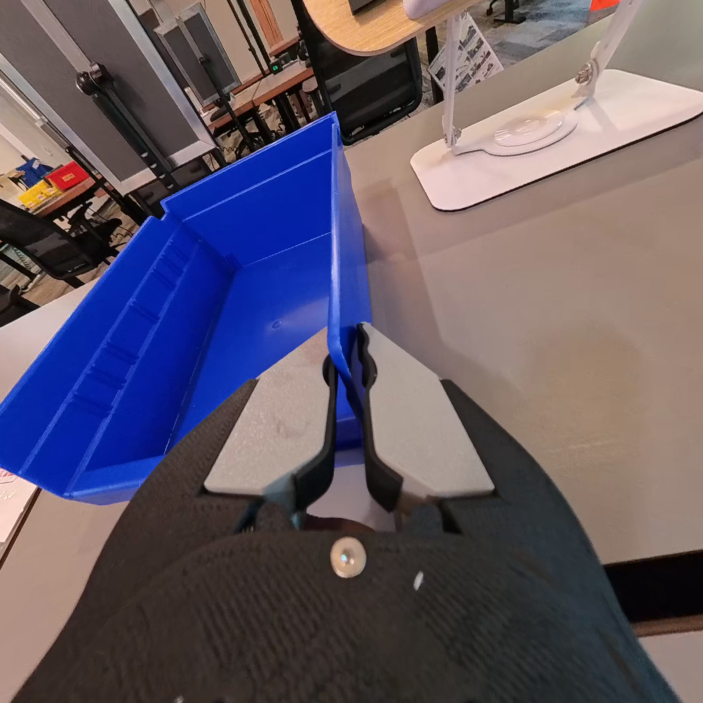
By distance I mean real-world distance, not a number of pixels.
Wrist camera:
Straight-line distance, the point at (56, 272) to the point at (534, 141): 3149 millimetres.
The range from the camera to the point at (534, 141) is 289 millimetres.
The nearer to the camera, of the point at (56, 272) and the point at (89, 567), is the point at (89, 567).
